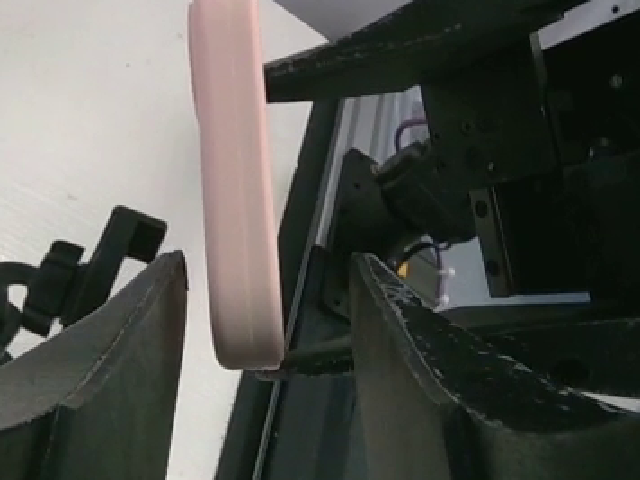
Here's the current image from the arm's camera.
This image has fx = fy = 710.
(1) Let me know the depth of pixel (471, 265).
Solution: Maybe 76.7 cm.
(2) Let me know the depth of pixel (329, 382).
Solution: Maybe 56.9 cm.
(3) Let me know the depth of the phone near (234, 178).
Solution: Maybe 12.9 cm.
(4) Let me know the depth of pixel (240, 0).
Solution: Maybe 13.8 cm.
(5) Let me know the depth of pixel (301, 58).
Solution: Maybe 19.5 cm.
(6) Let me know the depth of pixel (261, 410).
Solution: Maybe 52.4 cm.
